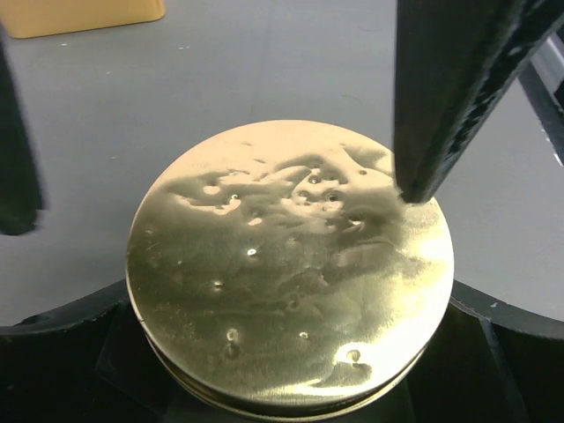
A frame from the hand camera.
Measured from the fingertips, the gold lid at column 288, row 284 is 2.8 inches away.
